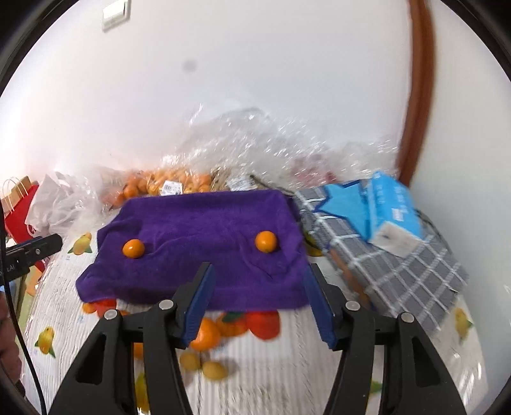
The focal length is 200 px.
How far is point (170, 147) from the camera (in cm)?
45.1
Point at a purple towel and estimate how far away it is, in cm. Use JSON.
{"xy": [183, 231], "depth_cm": 33.6}
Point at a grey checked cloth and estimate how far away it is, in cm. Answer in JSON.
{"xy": [421, 284], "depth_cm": 22.4}
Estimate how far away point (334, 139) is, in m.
0.451
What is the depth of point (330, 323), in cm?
6.7
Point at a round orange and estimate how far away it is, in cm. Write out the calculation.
Pixel: (267, 242)
Edges: (255, 241), (277, 241)
Apparent size = 277 − 255 = 22 px
Real size ≈ 3.4 cm
Depth = focal length × real size / apparent size = 200 × 3.4 / 22 = 30.9 cm
